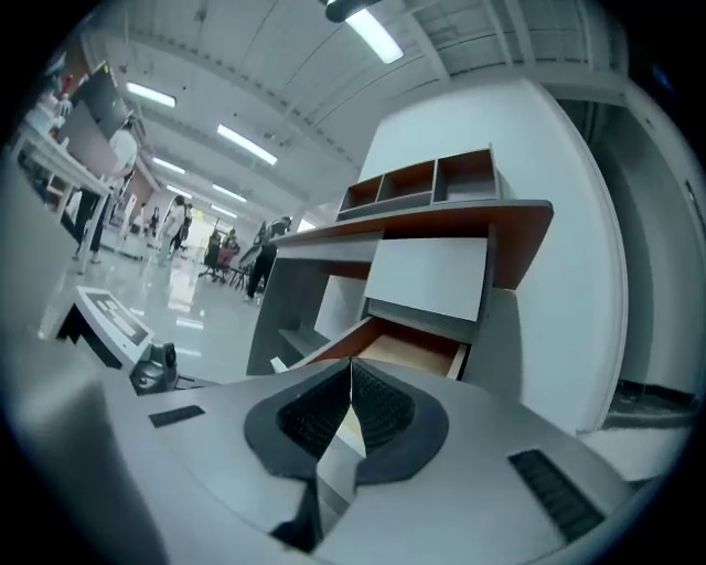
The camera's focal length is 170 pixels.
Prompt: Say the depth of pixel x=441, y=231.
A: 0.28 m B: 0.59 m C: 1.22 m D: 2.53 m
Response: A

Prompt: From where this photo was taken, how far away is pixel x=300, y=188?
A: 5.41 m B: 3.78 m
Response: B

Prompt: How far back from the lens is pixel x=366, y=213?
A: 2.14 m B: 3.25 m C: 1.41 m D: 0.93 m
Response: D

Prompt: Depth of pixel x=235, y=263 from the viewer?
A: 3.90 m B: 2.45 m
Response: A

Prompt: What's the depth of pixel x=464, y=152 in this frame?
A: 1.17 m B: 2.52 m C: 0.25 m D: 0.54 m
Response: D

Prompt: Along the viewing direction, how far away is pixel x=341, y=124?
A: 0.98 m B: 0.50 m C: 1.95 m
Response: C

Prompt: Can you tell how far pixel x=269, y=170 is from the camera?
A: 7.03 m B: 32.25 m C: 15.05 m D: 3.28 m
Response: D

